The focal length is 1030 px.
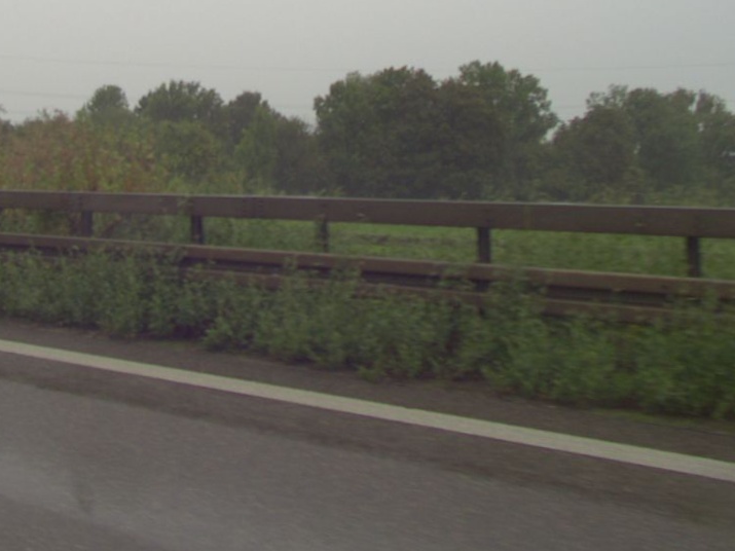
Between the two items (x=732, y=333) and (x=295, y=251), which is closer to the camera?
(x=732, y=333)

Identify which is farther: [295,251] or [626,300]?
[295,251]

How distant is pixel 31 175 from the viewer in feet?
38.2

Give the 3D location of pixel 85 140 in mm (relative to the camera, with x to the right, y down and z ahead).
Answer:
(-2779, -1279, 9862)

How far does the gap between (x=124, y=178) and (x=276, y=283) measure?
2730 mm

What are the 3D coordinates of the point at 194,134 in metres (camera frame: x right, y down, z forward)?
(-12.83, -10.19, 75.97)

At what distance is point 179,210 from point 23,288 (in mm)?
1795

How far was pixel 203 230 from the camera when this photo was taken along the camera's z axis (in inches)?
402

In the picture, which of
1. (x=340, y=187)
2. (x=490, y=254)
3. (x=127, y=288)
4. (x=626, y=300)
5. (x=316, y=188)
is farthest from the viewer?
(x=316, y=188)

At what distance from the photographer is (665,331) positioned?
21.6ft

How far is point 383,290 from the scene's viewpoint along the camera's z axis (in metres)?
7.19

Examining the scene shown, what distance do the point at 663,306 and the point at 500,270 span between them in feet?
3.29

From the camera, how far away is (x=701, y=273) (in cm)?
660

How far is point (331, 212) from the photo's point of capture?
803 centimetres

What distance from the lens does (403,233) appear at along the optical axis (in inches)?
351

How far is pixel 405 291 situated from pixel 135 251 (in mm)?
2465

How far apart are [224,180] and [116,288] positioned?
144cm

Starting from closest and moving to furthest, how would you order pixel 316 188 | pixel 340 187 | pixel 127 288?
pixel 127 288
pixel 340 187
pixel 316 188

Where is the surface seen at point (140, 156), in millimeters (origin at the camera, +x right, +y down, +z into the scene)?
(-2275, -1138, 10147)

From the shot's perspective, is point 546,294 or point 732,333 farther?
point 546,294

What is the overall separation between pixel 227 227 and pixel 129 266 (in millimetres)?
1097

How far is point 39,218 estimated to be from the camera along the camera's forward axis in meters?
10.7

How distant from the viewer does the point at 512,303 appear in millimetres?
7077
